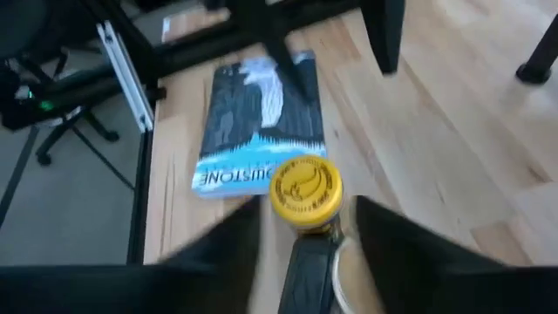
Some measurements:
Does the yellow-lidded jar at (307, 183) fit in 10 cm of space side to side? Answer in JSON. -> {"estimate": true}
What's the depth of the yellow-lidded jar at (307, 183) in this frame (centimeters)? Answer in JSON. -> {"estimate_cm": 18.4}
